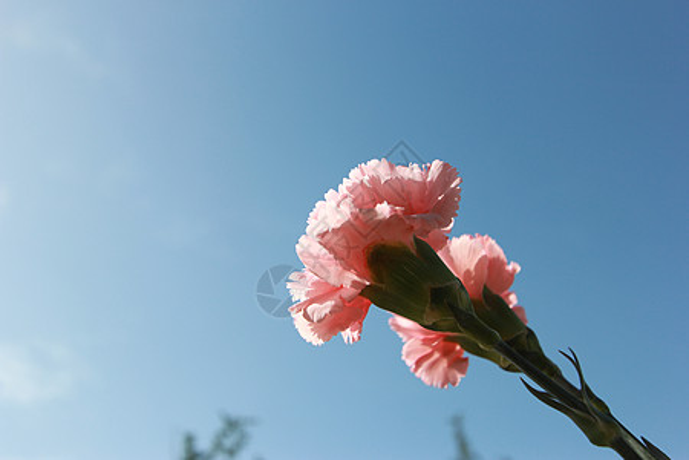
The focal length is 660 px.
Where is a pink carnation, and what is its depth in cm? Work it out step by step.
Location: (362, 229)
Opposite edges: (294, 322), (434, 161)
Span in pixels = sqrt((434 - 294)^2 + (322 - 161)^2) = 213 px
Actual span: about 5.8 cm
Distance from the camera = focal length * actual span / span in pixels = 660 * 5.8 / 213 = 18.0 cm
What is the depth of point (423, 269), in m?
0.175
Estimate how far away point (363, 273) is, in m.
0.178
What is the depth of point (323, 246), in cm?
17.3
